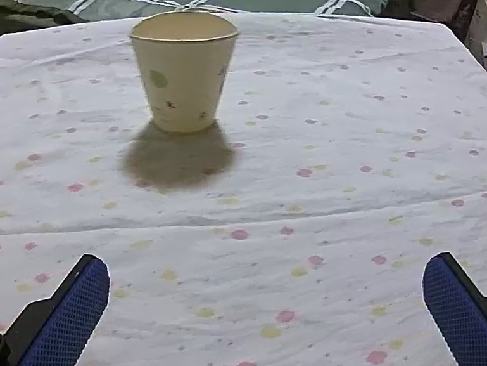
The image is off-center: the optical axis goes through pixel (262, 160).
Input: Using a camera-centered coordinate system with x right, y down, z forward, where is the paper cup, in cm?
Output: (-5.6, -5.7, 28.1)
